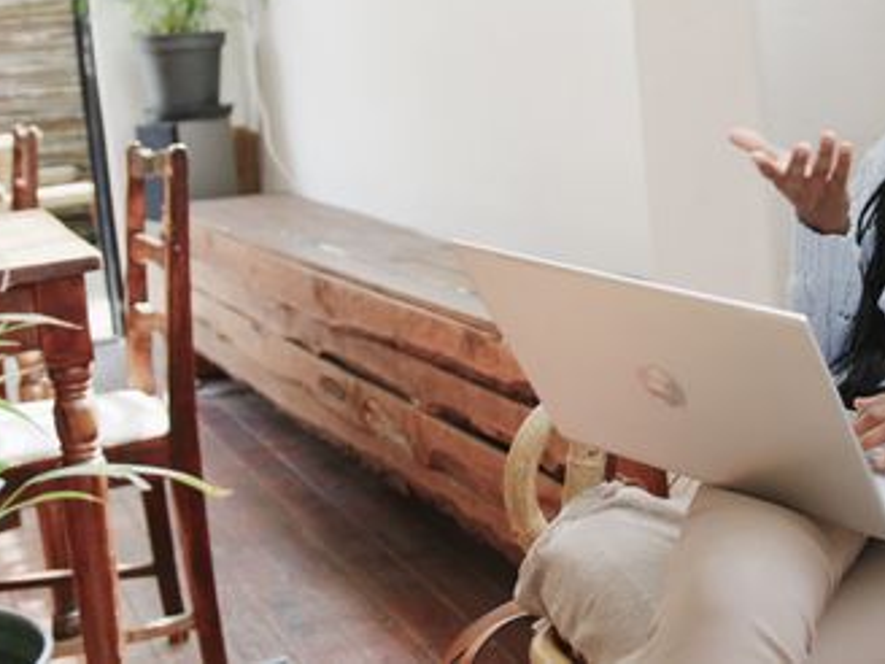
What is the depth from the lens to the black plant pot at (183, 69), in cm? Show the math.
Opposite edges: (183, 32), (183, 119)
Physical size across the line of sight ≈ 28.6 cm
Size in pixels = 119 − 32 = 87 px
Focal length ≈ 1670 px
Depth = focal length × physical size / size in pixels = 1670 × 28.6 / 87 = 549.0 cm
